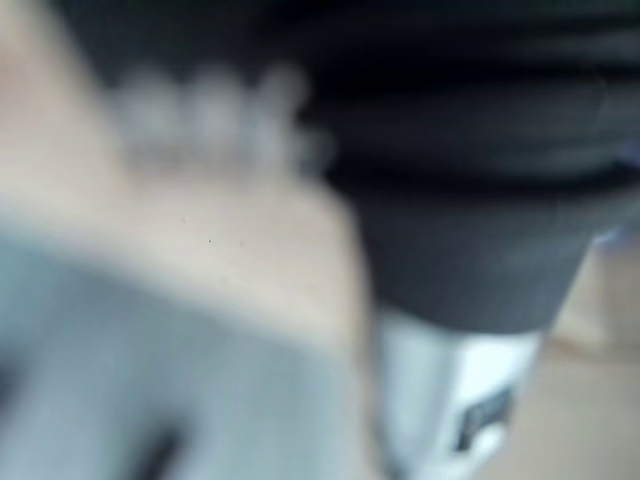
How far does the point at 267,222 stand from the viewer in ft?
0.34

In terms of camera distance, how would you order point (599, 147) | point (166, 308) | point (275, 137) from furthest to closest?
point (166, 308)
point (275, 137)
point (599, 147)

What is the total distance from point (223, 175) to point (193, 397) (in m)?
0.08

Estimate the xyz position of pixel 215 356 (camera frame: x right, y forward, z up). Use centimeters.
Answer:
(-4.1, 11.0, -3.9)

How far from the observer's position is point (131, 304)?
0.10 meters

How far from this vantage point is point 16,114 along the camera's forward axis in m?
0.11

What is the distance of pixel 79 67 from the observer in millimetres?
77

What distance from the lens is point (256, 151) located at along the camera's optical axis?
3.31 inches

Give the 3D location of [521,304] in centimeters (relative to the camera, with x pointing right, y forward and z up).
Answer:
(4.5, 7.1, -1.3)

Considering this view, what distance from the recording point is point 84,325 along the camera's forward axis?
3.82 inches

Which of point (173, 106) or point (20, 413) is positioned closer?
point (173, 106)

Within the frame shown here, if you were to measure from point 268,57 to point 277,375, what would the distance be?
105 mm

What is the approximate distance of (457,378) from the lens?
81mm

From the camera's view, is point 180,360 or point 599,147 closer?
point 599,147

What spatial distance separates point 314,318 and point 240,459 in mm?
59

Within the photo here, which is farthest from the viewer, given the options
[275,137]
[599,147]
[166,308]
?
[166,308]

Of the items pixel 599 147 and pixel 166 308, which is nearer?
pixel 599 147

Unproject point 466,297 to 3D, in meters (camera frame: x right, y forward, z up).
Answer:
(0.032, 0.069, -0.011)

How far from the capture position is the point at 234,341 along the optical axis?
0.11m

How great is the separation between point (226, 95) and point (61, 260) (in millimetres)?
113

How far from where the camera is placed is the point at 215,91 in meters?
0.08

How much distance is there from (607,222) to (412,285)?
4.0 centimetres

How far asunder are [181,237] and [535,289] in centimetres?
10.1
